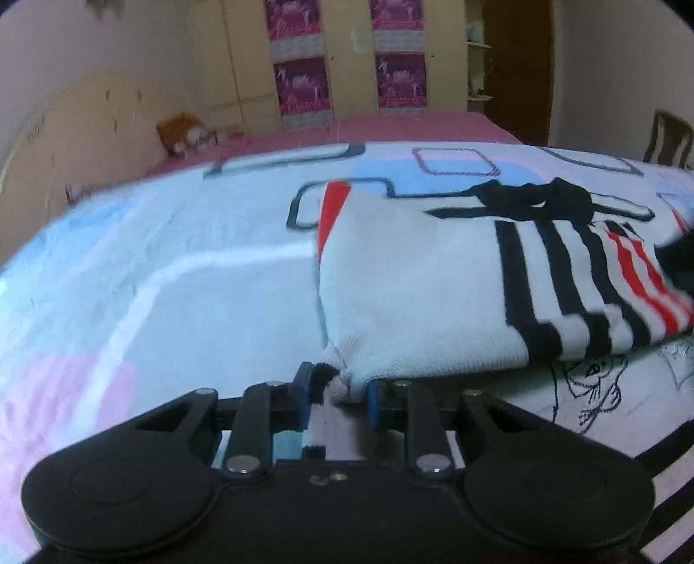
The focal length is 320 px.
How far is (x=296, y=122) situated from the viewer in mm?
2213

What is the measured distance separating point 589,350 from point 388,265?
0.438 feet

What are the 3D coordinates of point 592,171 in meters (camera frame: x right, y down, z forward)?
(0.405, -0.198, 0.371)

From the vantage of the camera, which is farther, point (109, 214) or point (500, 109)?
point (500, 109)

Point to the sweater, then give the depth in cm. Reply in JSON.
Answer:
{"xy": [417, 300], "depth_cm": 17.8}

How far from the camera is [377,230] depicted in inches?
8.74

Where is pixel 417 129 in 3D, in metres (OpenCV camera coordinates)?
(0.377, -0.803, 1.395)

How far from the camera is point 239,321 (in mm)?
202

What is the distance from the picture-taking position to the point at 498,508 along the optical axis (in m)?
0.04

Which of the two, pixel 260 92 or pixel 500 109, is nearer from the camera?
pixel 260 92

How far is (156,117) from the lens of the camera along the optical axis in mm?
1384

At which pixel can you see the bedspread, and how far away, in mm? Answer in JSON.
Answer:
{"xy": [182, 278], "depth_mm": 246}

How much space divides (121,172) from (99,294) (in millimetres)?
1301

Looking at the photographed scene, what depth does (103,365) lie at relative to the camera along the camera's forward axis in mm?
177

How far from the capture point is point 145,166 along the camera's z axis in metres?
1.32

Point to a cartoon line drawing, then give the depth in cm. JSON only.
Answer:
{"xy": [590, 382], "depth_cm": 13.3}

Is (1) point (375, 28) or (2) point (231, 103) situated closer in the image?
(1) point (375, 28)

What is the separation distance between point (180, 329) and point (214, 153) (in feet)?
5.43

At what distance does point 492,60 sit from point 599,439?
326.1 centimetres

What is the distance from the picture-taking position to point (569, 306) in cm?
15.6
